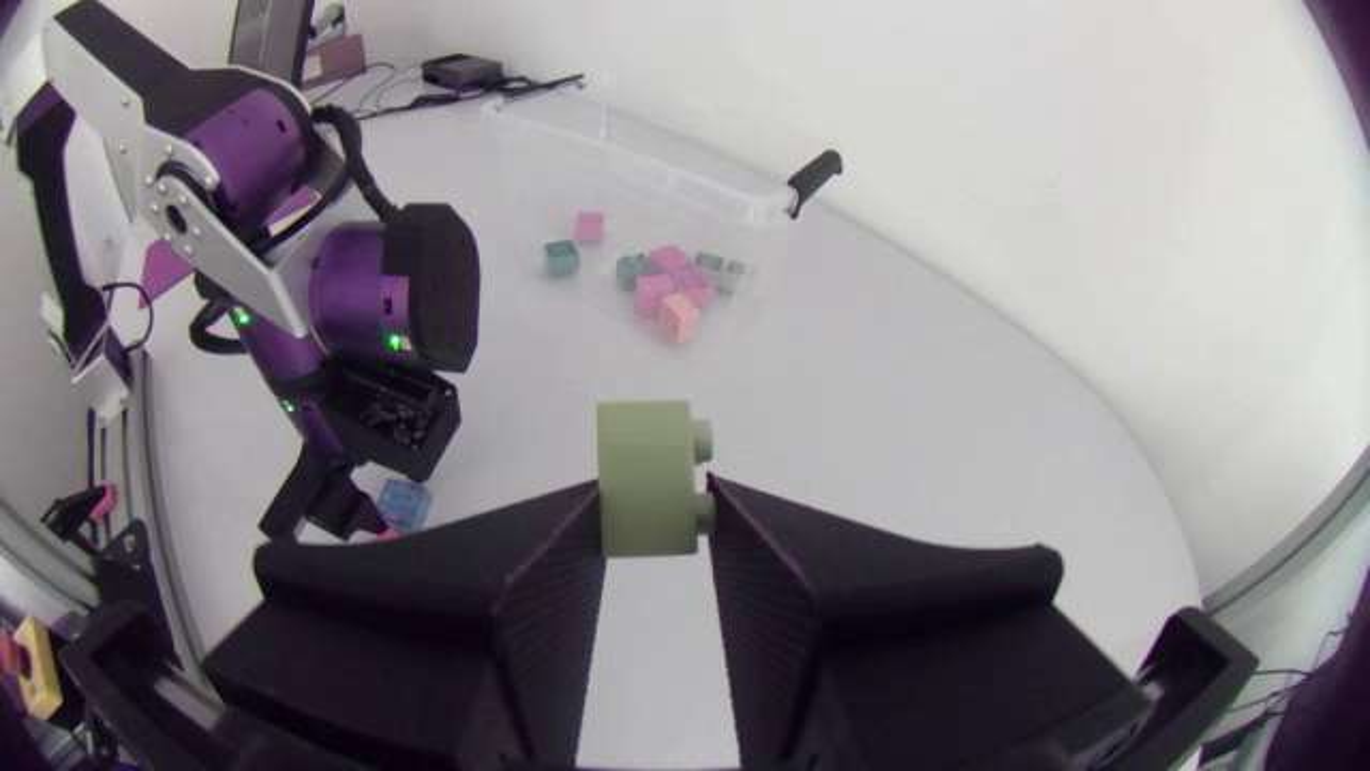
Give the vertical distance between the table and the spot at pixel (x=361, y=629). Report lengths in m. 0.261
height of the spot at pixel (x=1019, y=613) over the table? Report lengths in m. 0.267
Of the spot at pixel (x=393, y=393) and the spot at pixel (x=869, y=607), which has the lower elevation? spot at pixel (x=393, y=393)
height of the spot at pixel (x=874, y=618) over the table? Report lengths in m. 0.268
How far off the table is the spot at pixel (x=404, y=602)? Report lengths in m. 0.266
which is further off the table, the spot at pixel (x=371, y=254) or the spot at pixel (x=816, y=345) spot at pixel (x=371, y=254)
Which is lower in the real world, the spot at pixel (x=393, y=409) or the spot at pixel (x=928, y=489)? spot at pixel (x=928, y=489)
